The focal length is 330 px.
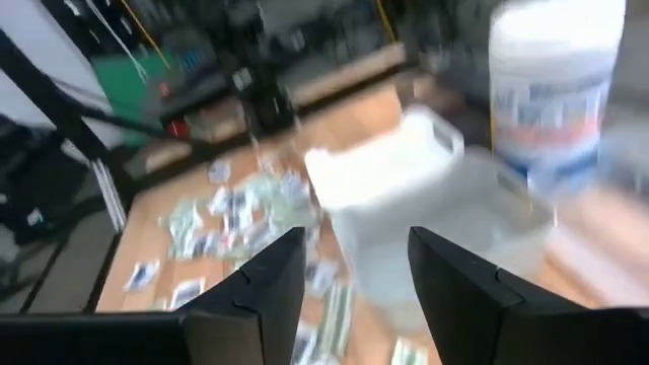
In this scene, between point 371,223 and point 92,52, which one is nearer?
point 371,223

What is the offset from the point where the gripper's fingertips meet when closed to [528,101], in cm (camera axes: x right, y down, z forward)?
(18.3, -9.8, 21.1)

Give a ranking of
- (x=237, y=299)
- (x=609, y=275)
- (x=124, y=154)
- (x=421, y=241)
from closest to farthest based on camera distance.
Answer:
(x=237, y=299) → (x=421, y=241) → (x=609, y=275) → (x=124, y=154)

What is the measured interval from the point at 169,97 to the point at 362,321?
0.931 metres

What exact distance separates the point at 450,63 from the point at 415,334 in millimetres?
460

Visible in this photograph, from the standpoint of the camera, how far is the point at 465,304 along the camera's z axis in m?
0.070

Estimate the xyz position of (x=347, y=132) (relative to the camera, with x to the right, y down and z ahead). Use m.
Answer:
(0.031, -0.101, 0.660)

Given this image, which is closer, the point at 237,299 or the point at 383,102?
the point at 237,299

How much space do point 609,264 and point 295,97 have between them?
692mm

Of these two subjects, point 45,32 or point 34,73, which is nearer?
point 34,73

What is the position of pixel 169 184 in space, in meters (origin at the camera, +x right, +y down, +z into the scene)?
(-0.367, 0.003, 0.741)

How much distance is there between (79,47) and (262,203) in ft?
13.579

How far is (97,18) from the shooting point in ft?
11.272

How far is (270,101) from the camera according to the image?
2.378ft

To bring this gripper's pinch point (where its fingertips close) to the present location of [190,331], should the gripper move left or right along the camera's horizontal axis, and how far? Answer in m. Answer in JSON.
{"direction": "left", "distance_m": 0.026}

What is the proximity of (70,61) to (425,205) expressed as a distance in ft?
12.735

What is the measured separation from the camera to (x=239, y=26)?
1.808 ft

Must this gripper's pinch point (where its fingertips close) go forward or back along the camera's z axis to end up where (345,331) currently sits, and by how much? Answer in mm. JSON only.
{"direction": "forward", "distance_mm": 246}

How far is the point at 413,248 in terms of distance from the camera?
0.335 feet

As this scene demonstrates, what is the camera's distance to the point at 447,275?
0.078 metres

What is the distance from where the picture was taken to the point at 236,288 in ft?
0.212

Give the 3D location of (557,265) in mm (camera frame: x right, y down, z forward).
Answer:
(230, 84, 332)

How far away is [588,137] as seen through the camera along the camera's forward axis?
333 millimetres

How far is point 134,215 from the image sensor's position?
68.7cm

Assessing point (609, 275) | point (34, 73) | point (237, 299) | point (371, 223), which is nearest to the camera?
point (237, 299)

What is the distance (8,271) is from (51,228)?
0.109 m

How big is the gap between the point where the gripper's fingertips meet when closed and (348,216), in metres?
0.287
